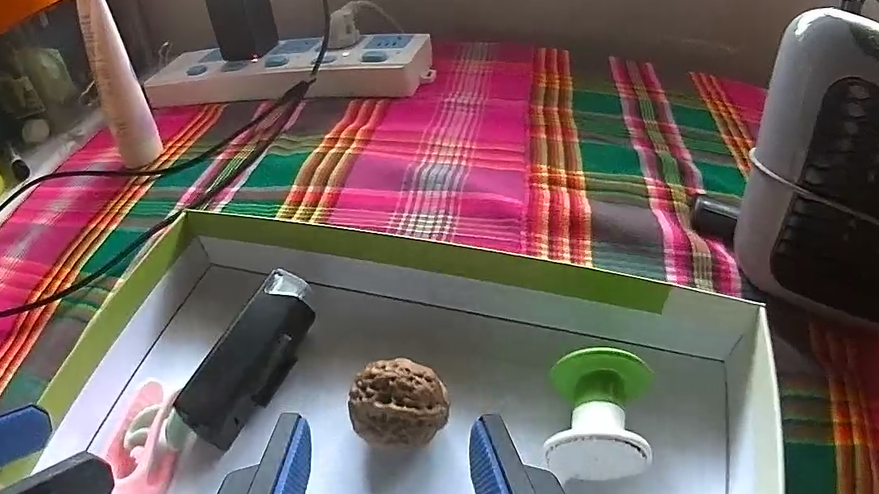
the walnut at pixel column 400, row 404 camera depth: 14.7 cm.
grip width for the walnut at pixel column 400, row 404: 3.1 cm.
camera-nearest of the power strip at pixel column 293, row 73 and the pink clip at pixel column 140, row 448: The pink clip.
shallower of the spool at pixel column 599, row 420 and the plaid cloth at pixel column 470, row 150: The spool.
